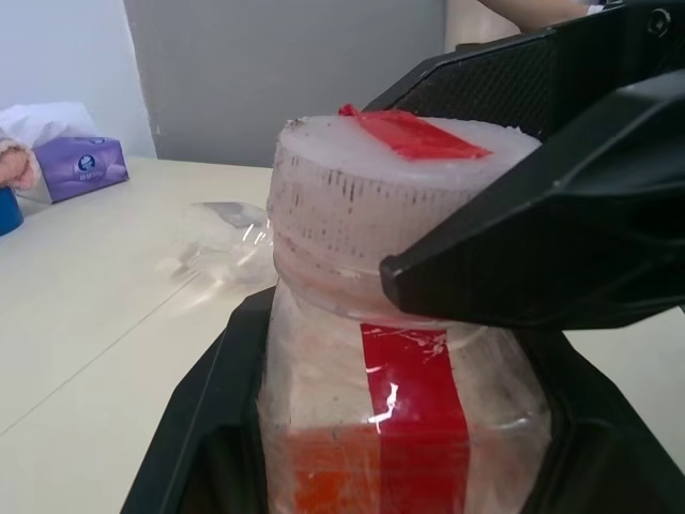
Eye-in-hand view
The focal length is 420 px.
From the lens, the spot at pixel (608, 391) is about 61mm away.
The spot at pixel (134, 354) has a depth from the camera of 295mm.
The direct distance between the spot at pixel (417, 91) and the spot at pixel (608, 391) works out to 60mm.
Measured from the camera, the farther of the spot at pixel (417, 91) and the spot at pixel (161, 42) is the spot at pixel (161, 42).
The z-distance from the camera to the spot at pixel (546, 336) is 70mm.
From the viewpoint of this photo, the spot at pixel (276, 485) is 62mm away.
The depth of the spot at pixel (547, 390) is 62mm.
